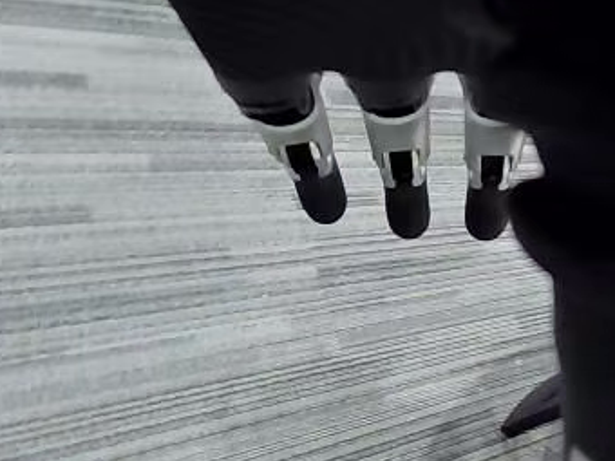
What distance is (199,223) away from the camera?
58.4 cm

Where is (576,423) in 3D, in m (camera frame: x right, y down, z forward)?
(0.034, 0.025, 0.063)

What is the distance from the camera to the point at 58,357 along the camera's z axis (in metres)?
0.485

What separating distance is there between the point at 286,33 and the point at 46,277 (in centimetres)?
49.2

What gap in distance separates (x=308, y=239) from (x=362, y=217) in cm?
7.7

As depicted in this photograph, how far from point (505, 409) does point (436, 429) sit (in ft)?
0.295

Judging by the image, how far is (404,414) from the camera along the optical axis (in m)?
0.522

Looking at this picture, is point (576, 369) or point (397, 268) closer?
point (576, 369)

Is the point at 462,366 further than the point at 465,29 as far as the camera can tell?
Yes

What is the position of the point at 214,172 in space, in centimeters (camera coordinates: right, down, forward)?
(-9.3, -5.7, 62.2)

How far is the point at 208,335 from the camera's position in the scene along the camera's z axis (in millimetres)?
523

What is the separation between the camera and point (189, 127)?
64.7 centimetres

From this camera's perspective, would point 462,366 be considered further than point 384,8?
Yes

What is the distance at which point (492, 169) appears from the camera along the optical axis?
153 millimetres

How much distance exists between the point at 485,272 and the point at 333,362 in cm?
24.1

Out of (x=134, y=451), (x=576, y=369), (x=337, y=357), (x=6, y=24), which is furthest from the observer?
(x=6, y=24)

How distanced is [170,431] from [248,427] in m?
0.063

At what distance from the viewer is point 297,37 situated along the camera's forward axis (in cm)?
8.1

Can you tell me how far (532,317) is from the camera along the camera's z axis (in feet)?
2.074

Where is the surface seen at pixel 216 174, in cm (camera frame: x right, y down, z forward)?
(-9.1, -5.5, 62.1)

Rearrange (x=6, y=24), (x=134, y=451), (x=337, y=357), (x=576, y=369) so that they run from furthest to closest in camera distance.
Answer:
(x=6, y=24)
(x=337, y=357)
(x=134, y=451)
(x=576, y=369)

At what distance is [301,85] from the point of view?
0.349 feet
